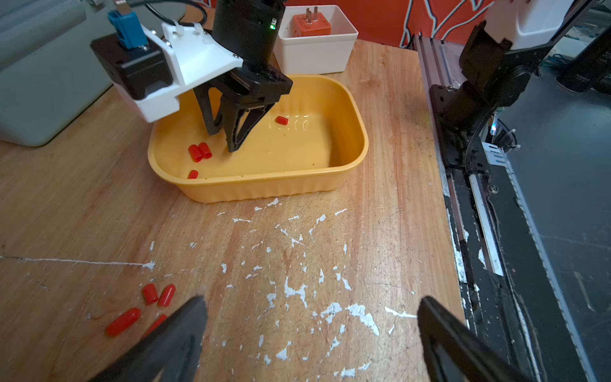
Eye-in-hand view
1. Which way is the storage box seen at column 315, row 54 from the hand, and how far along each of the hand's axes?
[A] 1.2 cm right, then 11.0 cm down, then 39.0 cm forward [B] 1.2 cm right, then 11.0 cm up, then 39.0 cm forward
B
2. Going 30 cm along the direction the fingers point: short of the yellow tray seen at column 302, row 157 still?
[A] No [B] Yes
A
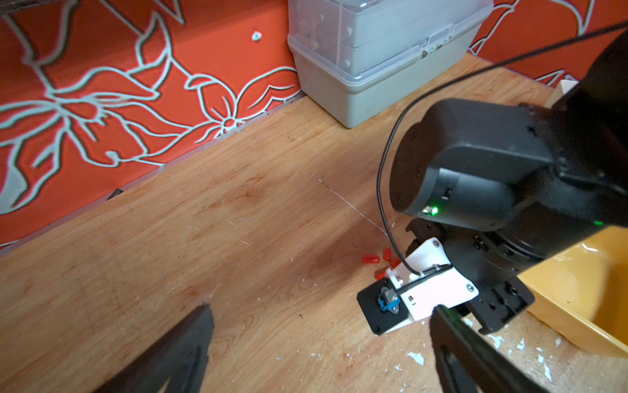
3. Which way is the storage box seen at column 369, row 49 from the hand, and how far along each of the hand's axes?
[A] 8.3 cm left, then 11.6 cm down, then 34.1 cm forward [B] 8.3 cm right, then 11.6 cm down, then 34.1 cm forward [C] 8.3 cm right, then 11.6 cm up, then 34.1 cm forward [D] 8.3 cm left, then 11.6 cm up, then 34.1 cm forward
C
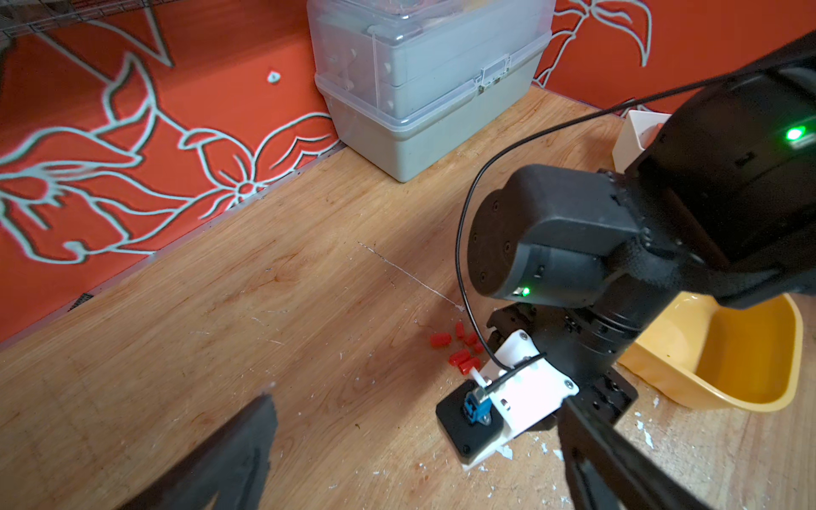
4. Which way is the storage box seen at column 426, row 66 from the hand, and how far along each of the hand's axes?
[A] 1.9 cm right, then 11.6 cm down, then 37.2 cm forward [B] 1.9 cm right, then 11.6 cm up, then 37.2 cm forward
B
